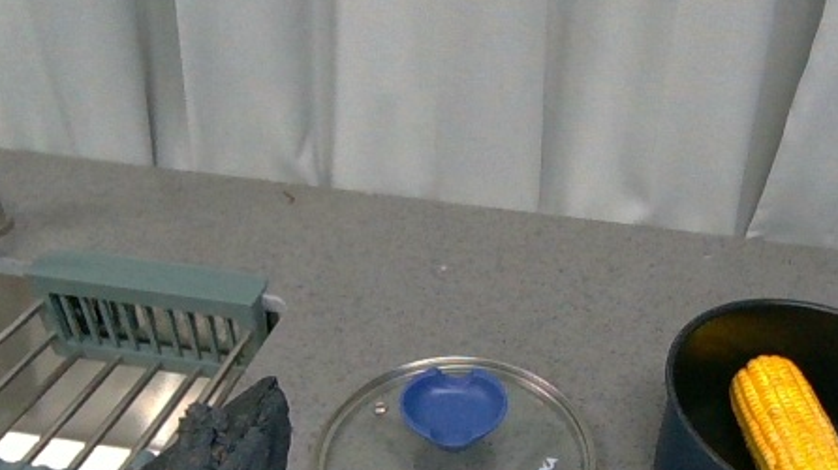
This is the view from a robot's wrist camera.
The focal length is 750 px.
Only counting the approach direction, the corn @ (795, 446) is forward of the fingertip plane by 220 mm.
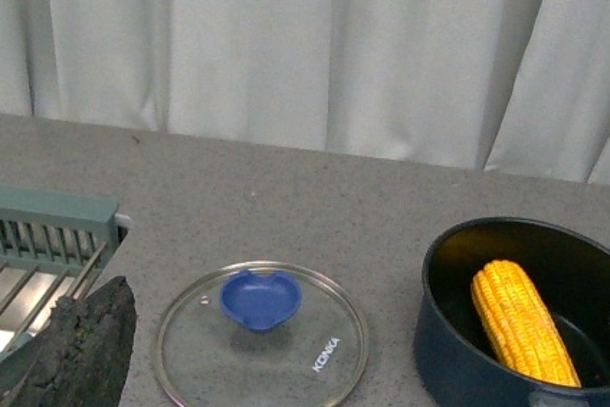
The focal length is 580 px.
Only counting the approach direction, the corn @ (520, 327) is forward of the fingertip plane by 224 mm.
